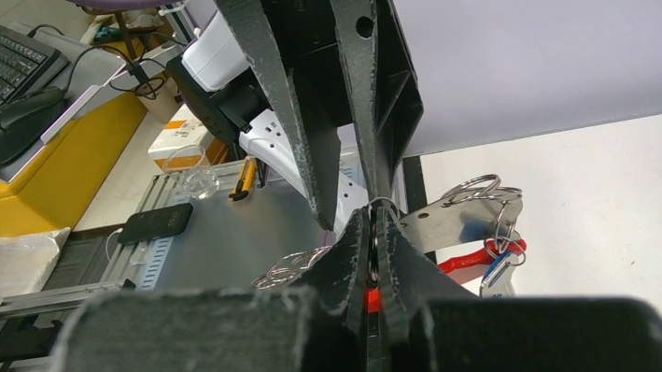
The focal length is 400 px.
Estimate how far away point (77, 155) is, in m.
2.147
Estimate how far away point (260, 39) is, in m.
0.186
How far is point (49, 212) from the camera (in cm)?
196.9
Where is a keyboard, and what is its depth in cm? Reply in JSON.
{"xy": [21, 62], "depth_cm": 51.2}
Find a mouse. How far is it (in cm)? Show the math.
Location: (15, 126)
Opposite edges: (7, 104), (33, 143)
Size in pixels = √((33 - 7)² + (143 - 104)²) = 47 px
Real size ≈ 4.9 cm
Depth = focal length × real size / size in pixels = 400 × 4.9 / 47 = 41.7 cm
